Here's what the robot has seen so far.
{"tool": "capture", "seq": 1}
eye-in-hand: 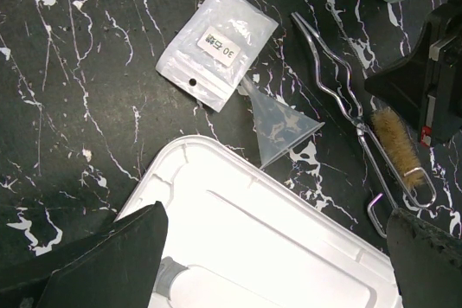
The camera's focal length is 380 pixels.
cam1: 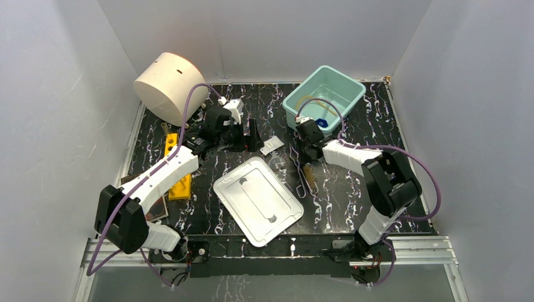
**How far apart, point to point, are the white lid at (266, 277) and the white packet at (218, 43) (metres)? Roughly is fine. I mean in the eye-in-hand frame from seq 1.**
0.20

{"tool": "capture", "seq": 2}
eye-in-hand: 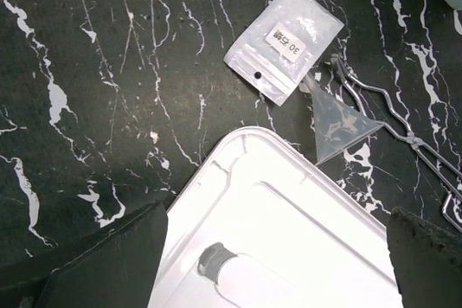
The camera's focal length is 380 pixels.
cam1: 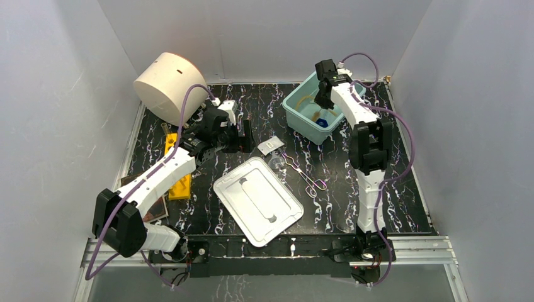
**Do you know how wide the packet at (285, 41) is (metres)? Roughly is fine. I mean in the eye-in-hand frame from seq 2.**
0.06

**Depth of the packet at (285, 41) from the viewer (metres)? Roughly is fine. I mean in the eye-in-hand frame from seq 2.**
0.30

